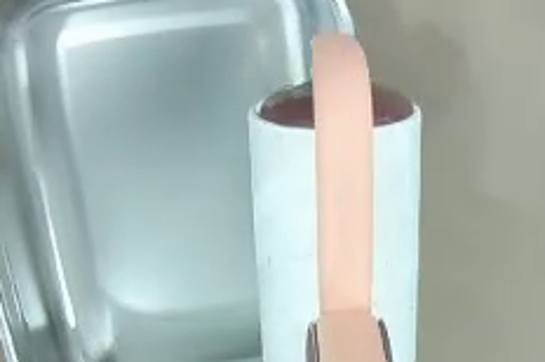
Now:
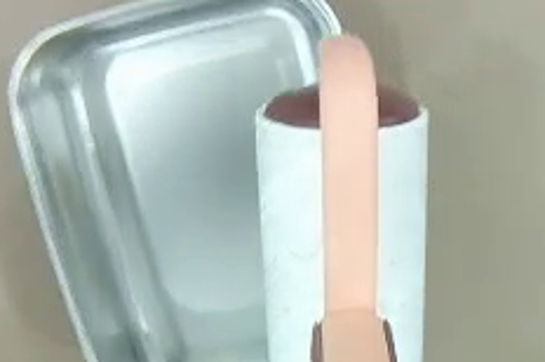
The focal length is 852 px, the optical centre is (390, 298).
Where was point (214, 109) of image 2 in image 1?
[179, 83]
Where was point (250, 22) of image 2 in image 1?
out of view
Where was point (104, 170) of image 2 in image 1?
[43, 144]
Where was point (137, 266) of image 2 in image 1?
[70, 254]
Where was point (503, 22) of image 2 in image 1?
[513, 26]
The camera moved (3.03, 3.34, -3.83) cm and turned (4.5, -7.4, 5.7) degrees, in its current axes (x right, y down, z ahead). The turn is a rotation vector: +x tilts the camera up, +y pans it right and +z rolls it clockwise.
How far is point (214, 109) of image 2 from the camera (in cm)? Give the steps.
Same point in image 1: (179, 83)
Lens distortion: too large to triangulate
Depth ≈ 35.6 cm
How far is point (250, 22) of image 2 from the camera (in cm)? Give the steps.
Same point in image 1: out of view, so can't triangulate
Depth ≈ 34.4 cm
